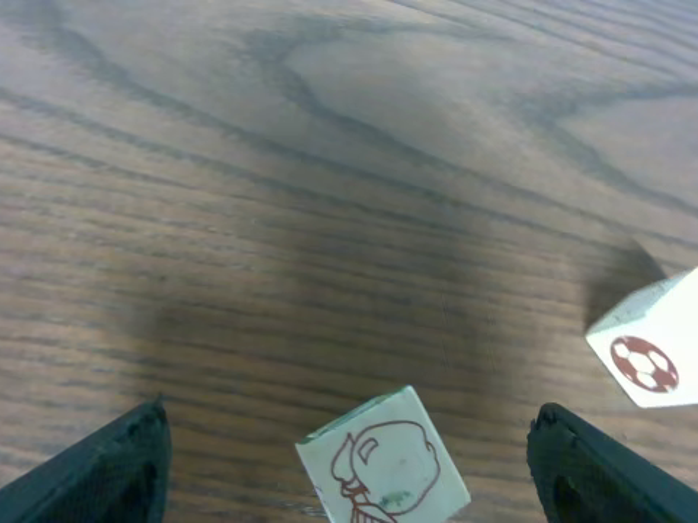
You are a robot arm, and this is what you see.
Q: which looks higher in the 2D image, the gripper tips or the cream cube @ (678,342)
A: The cream cube @ (678,342) is higher in the 2D image.
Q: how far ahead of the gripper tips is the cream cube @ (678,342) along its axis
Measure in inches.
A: 1.6 inches.
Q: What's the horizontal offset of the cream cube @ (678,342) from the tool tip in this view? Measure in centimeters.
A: Approximately 9.6 centimeters to the right.
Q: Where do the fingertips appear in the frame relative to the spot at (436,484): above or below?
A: In the frame, the fingertips are above the spot at (436,484).
